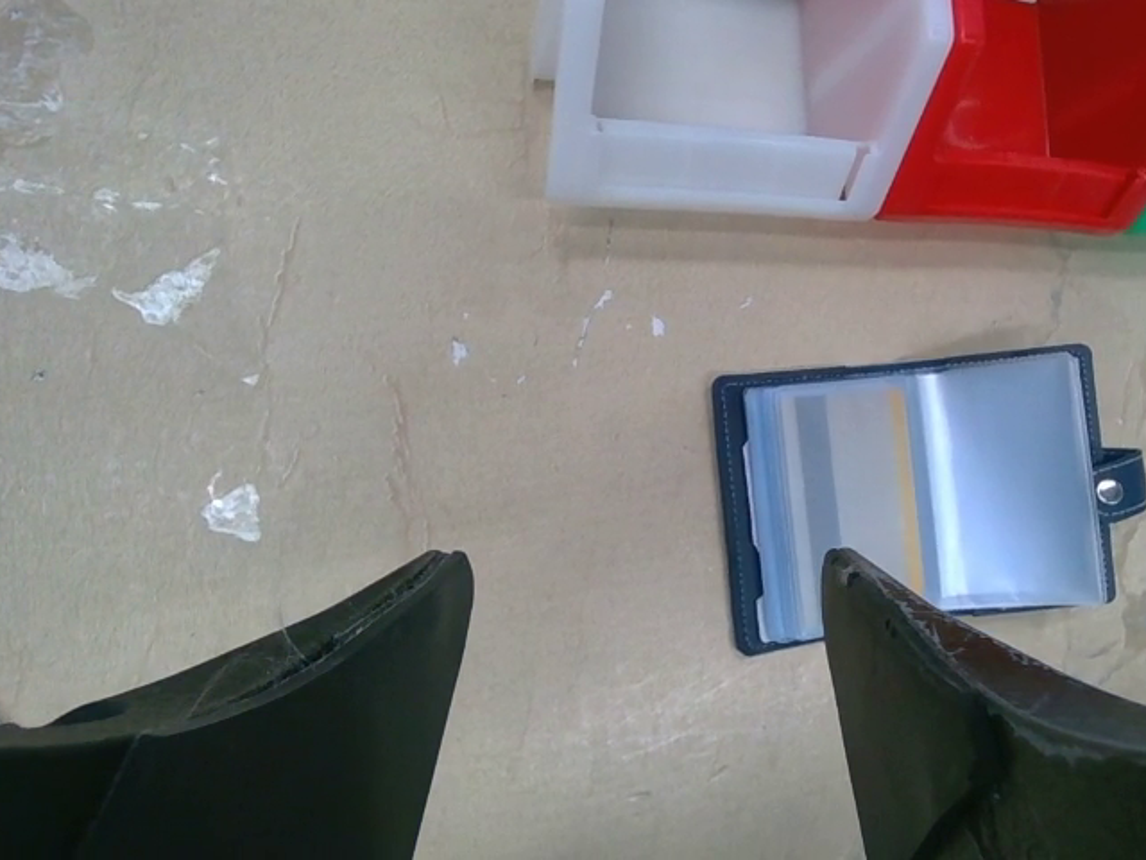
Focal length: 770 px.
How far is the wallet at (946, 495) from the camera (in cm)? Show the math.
Actual size ≈ 16.2 cm
Edges: (724, 517), (1145, 476)
Size in the image = √((1145 − 724)² + (517 − 476)²) = 423 px
Distance from the camera = focal length × actual size / size in the image = 770 × 16.2 / 423 = 29.5 cm
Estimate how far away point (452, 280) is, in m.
0.260
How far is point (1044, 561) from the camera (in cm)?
29.3
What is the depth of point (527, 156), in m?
0.270
